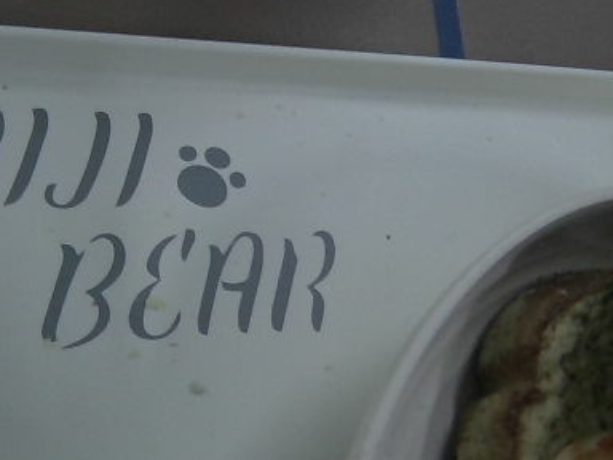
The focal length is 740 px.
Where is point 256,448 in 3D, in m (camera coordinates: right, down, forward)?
(-0.013, 0.058, 0.197)

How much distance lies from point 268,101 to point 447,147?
61 millimetres

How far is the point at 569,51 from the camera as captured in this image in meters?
0.277

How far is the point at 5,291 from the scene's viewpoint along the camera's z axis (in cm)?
18.3

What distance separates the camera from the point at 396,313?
222 mm

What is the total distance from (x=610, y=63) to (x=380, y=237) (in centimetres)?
12.5

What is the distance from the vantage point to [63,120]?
20.1cm

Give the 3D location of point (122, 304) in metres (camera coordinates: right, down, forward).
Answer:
(-0.049, 0.020, 0.195)

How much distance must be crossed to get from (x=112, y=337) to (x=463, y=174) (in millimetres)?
121

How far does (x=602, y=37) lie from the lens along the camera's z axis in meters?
0.286

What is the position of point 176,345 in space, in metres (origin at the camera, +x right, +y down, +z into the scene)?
(-0.035, 0.031, 0.197)

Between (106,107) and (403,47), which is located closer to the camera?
(106,107)

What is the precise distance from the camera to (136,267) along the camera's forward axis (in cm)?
19.9

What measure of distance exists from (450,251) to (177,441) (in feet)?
0.332

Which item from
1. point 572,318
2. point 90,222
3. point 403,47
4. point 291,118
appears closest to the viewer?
point 572,318

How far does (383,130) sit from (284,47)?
0.132 feet

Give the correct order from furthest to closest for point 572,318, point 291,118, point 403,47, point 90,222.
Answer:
point 403,47
point 291,118
point 90,222
point 572,318

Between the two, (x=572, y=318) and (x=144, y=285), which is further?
(x=144, y=285)

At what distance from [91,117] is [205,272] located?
5.3 centimetres

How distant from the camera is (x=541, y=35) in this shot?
10.84 inches

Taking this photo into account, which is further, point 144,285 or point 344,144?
point 344,144

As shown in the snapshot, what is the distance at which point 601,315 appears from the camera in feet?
0.590

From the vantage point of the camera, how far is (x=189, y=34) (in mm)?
225
